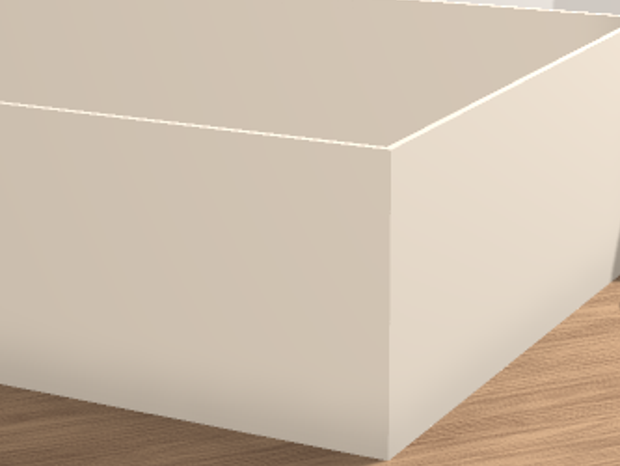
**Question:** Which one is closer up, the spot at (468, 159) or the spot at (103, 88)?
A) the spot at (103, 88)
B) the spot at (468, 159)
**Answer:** B) the spot at (468, 159)

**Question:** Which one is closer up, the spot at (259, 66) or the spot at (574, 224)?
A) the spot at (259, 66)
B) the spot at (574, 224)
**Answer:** B) the spot at (574, 224)

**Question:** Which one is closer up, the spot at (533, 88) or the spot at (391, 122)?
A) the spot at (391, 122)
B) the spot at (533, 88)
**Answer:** B) the spot at (533, 88)

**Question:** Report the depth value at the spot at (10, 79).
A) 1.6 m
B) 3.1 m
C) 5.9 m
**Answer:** A) 1.6 m

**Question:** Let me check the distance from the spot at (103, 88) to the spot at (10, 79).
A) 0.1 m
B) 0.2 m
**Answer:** A) 0.1 m

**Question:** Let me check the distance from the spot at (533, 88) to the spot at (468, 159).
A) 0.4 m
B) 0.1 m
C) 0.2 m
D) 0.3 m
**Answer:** B) 0.1 m

